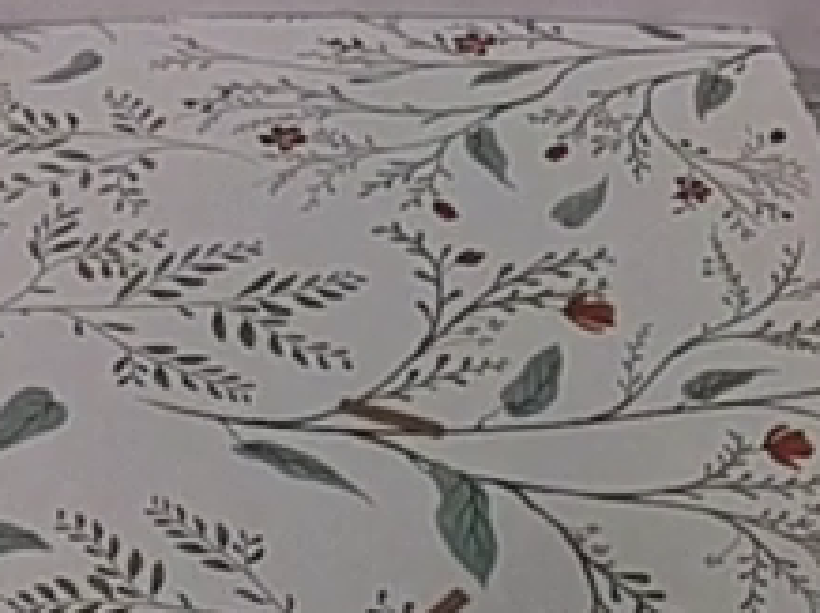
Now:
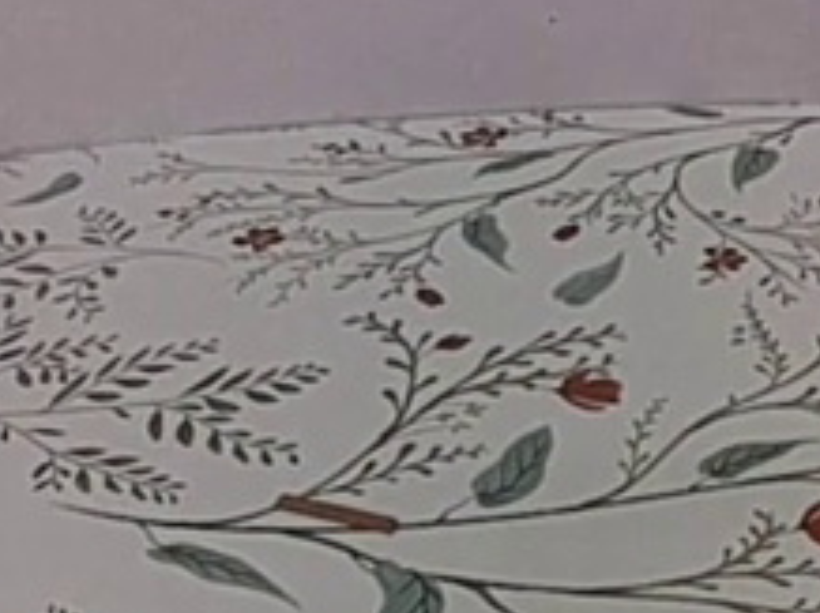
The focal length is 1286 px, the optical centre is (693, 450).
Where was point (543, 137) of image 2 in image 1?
[528, 48]
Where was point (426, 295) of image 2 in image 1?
[442, 208]
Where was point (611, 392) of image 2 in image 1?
[606, 315]
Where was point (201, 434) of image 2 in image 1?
[261, 336]
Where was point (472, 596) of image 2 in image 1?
[511, 496]
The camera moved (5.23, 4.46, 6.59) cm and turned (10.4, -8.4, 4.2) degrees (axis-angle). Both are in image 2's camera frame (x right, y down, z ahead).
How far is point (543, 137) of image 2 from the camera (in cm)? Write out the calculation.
Same point in image 1: (528, 48)
Lens distortion: too large to triangulate
Estimated depth ≈ 43.2 cm
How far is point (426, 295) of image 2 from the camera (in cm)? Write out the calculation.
Same point in image 1: (442, 208)
Lens distortion: small
Without the rotation = (442, 208) rotated by (-10.4, 8.4, -4.2) degrees = (628, 458)
Disparity in x = 628 - 426 = 202 px
Pixels from centre = 628 - 693 = -65 px
Depth = (focal length · move right - pixels from centre · move ahead) / disparity = (1286 · 5.23 - (-65) · 6.59) / 202 = (6725.78 - (-428.35)) / 202 = 7154.13 / 202 = 35.4 cm
